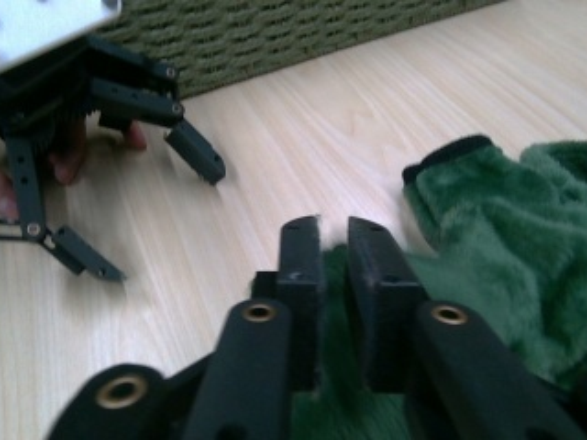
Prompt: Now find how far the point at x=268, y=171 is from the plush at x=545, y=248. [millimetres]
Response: roughly 159 millimetres

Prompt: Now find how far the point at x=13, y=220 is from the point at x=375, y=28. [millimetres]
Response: roughly 294 millimetres

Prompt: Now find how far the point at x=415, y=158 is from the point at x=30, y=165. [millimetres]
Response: roughly 214 millimetres

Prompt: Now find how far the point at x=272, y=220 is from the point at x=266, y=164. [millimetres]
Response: roughly 47 millimetres

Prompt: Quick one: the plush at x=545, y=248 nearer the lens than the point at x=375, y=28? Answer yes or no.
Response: yes

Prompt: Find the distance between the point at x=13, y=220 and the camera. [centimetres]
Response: roughly 18.8 centimetres

